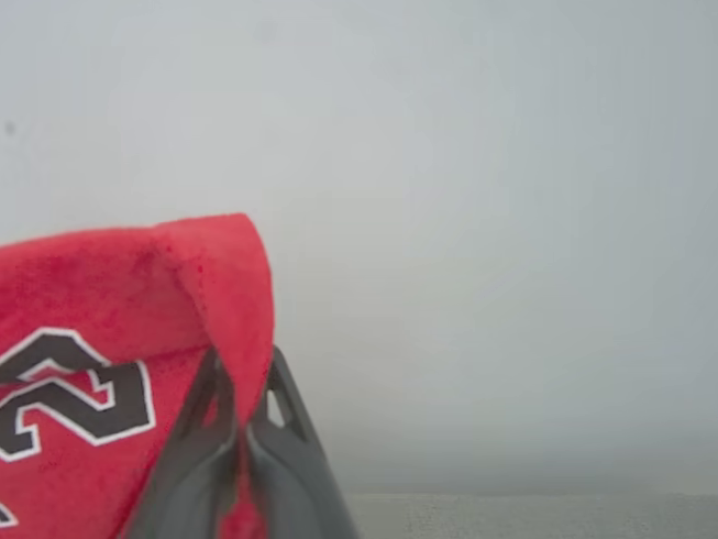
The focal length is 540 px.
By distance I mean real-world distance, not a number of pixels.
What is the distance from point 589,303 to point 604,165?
0.109m

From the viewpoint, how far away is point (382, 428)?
0.511 meters

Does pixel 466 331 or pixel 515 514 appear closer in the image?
pixel 515 514

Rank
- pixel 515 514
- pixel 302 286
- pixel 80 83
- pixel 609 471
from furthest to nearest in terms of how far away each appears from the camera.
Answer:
pixel 609 471 > pixel 302 286 > pixel 515 514 > pixel 80 83

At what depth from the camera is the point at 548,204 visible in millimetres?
399

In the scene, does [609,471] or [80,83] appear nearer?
[80,83]

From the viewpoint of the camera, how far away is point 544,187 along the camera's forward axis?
393mm

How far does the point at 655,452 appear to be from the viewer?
1.723ft

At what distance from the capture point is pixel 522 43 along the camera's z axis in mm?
347

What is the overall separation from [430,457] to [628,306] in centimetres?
21.9

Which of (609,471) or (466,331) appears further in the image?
(609,471)

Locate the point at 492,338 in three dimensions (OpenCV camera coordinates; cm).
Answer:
(10.4, 5.6, 45.7)

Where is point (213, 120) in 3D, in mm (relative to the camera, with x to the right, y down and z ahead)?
(-99, -102, 361)

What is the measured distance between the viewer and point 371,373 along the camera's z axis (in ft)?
1.559

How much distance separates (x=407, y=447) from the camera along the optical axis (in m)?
0.523

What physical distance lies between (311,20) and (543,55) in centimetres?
14.1

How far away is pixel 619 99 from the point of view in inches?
14.39

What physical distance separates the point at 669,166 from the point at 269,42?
10.59 inches

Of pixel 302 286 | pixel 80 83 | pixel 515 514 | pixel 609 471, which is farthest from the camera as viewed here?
pixel 609 471

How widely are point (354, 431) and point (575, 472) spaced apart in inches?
8.35

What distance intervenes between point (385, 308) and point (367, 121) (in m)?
0.150

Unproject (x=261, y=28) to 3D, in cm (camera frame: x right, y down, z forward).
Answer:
(-6.1, -15.0, 33.5)

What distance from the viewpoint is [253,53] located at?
0.342m
